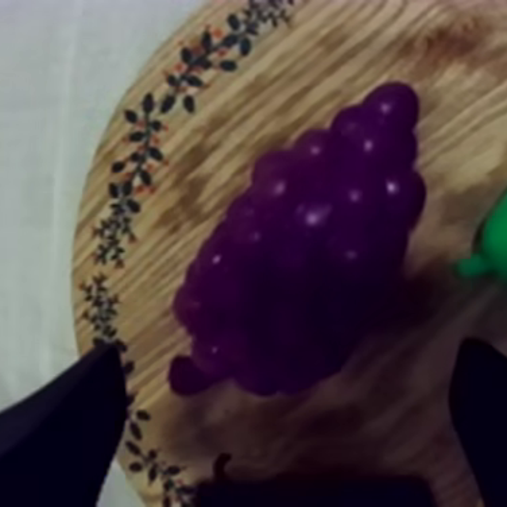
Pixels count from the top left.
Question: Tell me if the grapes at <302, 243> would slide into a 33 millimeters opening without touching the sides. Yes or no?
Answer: no

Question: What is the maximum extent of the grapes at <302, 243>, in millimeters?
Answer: 120 millimeters

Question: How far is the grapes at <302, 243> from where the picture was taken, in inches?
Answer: 6.4 inches

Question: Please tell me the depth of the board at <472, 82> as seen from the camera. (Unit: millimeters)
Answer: 185 millimeters

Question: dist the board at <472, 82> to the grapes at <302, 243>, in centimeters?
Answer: 9.5 centimeters

